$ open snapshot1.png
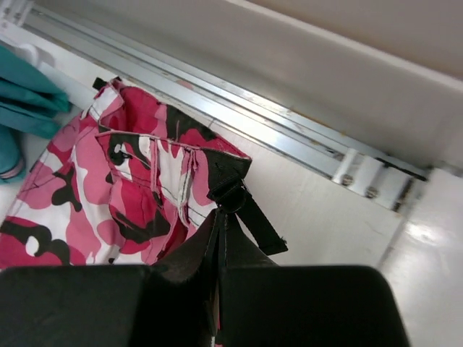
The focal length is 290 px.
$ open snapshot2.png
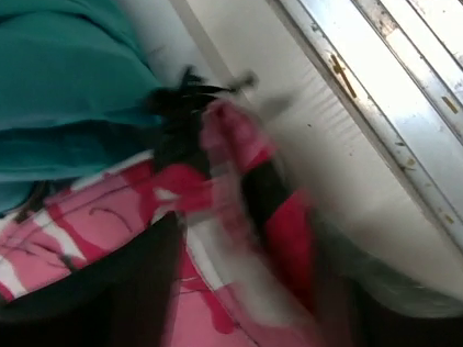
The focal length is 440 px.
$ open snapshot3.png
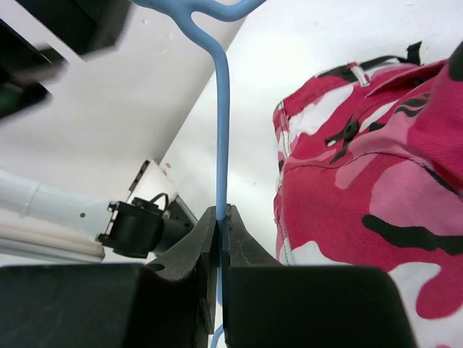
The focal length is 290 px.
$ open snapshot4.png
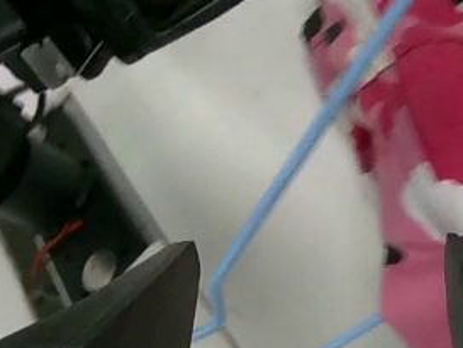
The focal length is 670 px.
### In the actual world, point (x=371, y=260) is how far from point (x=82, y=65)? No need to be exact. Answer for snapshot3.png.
Around 25in.

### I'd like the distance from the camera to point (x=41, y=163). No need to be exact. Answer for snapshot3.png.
Around 24in.

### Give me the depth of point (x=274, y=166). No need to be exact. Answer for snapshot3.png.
Around 17in.

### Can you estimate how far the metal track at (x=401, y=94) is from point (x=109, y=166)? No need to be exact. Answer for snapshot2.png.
Around 5in.

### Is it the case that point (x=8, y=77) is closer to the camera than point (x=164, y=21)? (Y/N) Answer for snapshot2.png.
Y.

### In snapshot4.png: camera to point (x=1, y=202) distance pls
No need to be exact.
Around 19in.

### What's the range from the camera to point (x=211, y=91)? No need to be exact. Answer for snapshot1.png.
Around 15in.

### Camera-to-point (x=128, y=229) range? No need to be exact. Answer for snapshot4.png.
Around 19in.

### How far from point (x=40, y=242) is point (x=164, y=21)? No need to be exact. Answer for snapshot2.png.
Around 6in.

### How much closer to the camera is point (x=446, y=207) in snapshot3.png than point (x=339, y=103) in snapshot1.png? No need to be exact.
6in.

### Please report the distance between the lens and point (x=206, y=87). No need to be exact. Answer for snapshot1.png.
Around 15in.

